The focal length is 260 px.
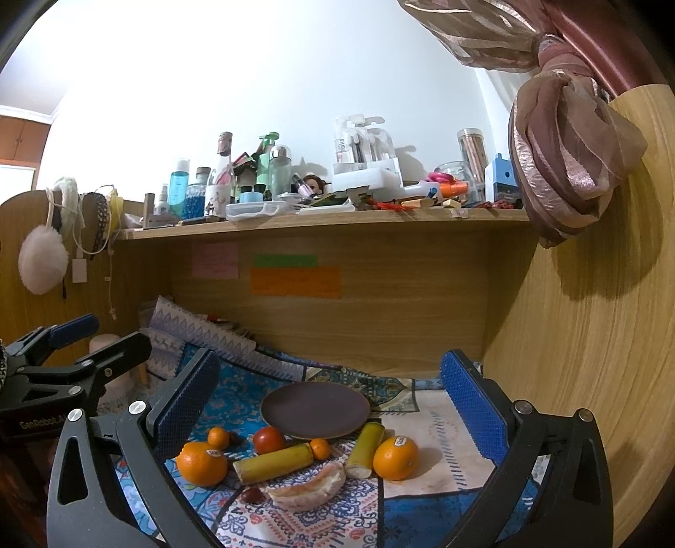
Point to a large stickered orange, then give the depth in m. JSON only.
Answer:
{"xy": [202, 464], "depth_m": 0.222}

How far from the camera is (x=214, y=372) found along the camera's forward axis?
0.096 metres

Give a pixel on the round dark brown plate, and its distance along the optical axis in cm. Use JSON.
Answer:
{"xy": [315, 411], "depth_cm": 43.7}

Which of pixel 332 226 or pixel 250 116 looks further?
pixel 250 116

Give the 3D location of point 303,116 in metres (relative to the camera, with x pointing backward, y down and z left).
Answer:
(-0.533, -0.389, 0.063)

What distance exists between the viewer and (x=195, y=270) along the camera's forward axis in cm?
60.9

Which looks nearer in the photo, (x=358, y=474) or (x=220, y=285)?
(x=358, y=474)

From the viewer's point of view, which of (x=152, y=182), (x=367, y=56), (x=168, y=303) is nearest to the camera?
(x=168, y=303)

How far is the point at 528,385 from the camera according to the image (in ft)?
0.900

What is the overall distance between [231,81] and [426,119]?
0.553 m

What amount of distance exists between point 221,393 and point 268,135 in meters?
0.547

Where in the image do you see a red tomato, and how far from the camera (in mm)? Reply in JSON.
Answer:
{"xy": [269, 439], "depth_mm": 304}

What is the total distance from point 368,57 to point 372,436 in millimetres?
812

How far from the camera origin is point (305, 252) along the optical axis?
1.793 feet

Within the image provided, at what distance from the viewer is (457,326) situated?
19.47 inches

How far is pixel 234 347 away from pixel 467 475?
470 millimetres

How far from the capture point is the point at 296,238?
0.547m

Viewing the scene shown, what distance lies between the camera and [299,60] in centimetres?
51.6

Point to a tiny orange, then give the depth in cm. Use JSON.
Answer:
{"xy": [319, 447], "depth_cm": 30.6}

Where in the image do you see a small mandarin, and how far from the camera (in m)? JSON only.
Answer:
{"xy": [219, 437], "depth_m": 0.304}

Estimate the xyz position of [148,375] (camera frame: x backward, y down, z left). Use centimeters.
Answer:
(-43.6, 20.8, 39.3)

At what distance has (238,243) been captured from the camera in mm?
576

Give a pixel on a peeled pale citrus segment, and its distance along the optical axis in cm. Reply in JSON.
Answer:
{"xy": [307, 487], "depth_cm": 23.4}
